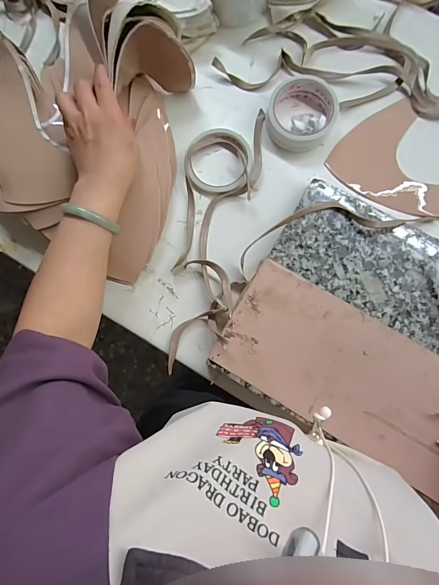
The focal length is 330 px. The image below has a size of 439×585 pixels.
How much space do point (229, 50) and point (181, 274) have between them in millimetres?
334

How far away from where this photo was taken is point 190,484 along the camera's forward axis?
0.203 m

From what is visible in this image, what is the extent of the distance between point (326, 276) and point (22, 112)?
41.5 centimetres

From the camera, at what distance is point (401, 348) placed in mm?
401

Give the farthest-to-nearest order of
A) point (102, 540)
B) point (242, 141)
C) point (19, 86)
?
point (242, 141), point (19, 86), point (102, 540)

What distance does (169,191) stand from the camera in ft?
1.482

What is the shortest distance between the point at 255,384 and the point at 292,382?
0.045 metres

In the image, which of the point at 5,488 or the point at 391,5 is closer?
the point at 5,488

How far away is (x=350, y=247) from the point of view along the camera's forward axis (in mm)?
421

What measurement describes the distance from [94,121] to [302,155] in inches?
10.74

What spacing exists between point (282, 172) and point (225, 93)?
0.479 ft

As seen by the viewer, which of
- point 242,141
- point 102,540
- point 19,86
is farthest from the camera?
point 242,141

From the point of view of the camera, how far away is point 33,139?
39.7cm

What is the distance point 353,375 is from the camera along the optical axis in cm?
40.0

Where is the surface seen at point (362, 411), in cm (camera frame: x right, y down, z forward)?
(17.2, 14.3, 39.7)

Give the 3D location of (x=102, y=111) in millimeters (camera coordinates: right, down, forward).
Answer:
(-127, -197, 362)

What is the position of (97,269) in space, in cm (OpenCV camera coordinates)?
(-14.0, -2.6, 37.5)

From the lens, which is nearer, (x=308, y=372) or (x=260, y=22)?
(x=308, y=372)

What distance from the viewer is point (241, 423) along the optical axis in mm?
285

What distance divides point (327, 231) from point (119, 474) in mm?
355

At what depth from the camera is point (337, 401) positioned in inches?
15.64

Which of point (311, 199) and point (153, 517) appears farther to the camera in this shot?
point (311, 199)

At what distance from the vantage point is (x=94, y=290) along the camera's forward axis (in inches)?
14.68
